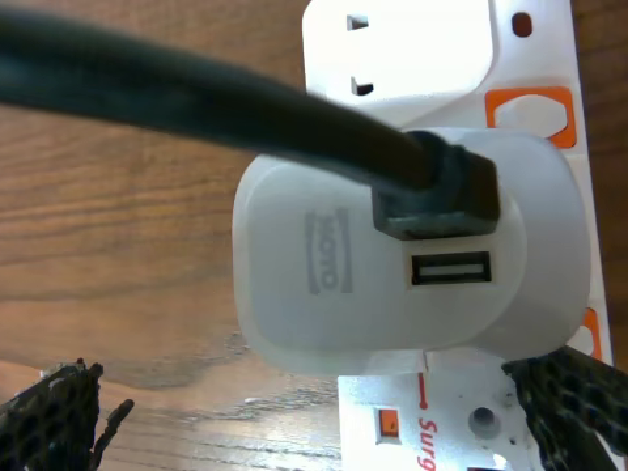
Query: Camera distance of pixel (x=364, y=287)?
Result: Approximately 7.8 cm
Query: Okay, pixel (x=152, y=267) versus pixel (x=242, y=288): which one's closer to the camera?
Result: Pixel (x=242, y=288)
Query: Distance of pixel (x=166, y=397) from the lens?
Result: Approximately 15.6 cm
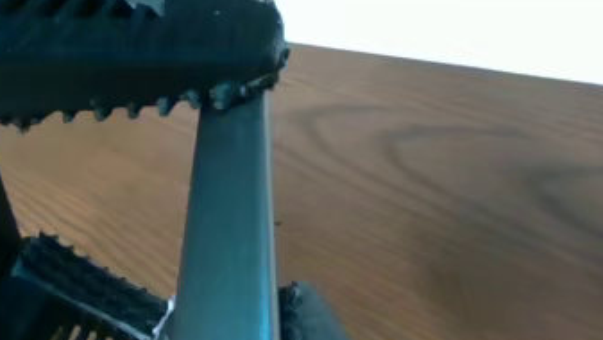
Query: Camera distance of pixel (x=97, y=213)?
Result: Approximately 54.1 cm
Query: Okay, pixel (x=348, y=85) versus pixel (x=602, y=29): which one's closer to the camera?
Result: Pixel (x=602, y=29)
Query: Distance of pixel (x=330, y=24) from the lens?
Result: Approximately 58.5 cm
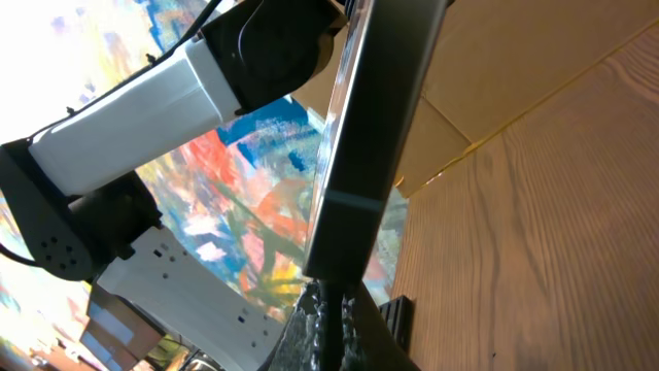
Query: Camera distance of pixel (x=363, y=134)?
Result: Approximately 6.7 cm
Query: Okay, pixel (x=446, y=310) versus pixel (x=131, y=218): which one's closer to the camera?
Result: Pixel (x=131, y=218)
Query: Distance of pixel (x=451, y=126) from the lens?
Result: Approximately 72.7 cm
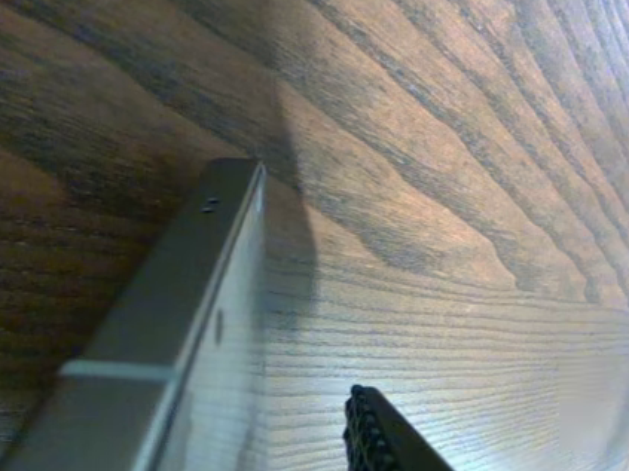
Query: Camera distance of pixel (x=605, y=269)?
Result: Approximately 25.2 cm
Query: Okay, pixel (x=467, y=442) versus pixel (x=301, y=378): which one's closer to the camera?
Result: Pixel (x=301, y=378)
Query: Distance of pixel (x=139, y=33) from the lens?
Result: Approximately 6.6 cm
